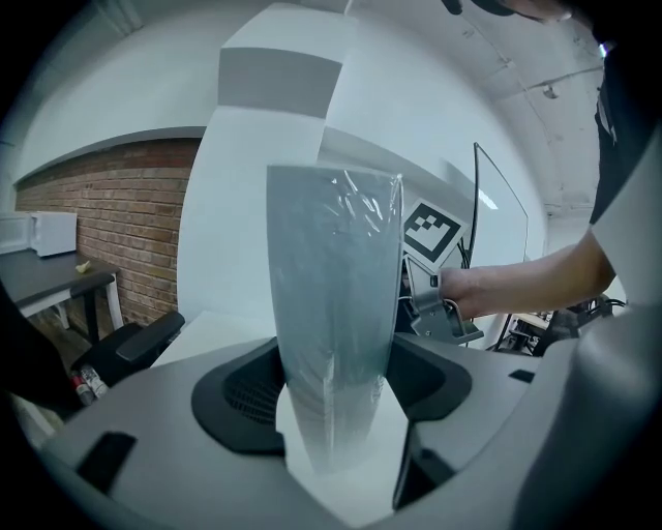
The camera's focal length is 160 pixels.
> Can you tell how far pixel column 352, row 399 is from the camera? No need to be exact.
~7 centimetres
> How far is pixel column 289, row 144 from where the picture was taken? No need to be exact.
~43 centimetres
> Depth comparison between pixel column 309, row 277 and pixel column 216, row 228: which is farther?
pixel column 216, row 228
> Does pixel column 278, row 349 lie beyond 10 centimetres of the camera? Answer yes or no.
no
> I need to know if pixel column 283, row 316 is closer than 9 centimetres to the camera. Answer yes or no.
yes
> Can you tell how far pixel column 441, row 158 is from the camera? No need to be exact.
~62 centimetres
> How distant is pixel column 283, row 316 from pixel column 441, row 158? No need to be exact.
~97 centimetres
